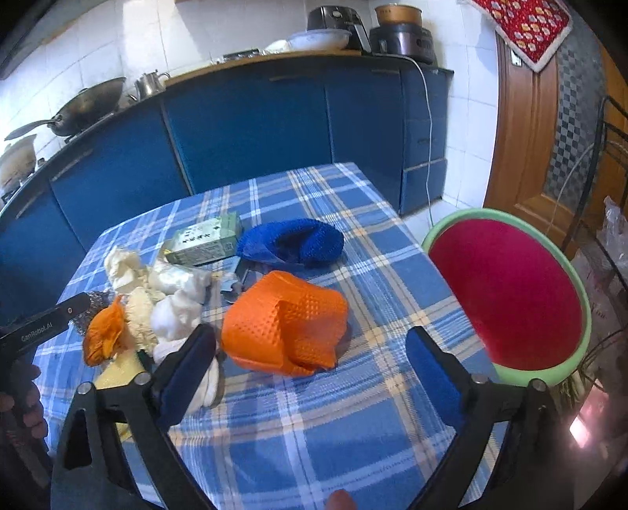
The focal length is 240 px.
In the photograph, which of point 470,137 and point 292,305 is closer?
point 292,305

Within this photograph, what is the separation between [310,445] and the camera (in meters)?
0.108

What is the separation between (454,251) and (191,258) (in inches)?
13.10

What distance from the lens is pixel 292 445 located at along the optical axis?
10.9 cm

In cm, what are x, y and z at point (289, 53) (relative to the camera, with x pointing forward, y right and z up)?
(46.8, -5.7, 54.9)

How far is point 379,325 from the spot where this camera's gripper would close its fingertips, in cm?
5.9

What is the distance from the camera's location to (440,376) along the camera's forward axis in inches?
2.85

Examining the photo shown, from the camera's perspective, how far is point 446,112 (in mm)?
931

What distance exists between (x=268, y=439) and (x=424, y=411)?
0.310 ft

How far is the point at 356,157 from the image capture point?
2.694ft

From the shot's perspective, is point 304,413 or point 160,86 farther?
point 160,86

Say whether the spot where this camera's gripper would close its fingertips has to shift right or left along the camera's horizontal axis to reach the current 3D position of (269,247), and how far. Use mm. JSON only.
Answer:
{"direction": "left", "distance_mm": 34}

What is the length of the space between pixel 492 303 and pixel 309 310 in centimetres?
38.1

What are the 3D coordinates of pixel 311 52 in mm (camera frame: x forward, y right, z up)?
(491, 0, 580)

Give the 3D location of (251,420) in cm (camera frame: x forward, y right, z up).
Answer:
(12.3, -3.7, -10.1)

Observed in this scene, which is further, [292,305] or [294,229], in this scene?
[294,229]

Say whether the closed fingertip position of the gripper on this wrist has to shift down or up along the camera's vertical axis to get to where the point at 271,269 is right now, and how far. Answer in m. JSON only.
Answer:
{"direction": "up", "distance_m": 0.027}

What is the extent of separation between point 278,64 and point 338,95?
0.227 metres

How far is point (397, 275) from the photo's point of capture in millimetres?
195

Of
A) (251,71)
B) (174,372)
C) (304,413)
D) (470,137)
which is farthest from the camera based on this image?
(470,137)

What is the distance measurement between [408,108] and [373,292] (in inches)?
38.17

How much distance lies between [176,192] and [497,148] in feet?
4.232

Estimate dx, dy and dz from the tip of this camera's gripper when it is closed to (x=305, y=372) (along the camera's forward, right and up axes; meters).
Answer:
(0.003, -0.004, -0.030)

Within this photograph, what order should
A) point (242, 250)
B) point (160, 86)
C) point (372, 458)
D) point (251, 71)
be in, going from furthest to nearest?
point (160, 86)
point (251, 71)
point (242, 250)
point (372, 458)

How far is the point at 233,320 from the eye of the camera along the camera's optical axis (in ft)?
0.389

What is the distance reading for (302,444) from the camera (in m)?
0.109

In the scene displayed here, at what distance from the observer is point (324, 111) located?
65.3 centimetres
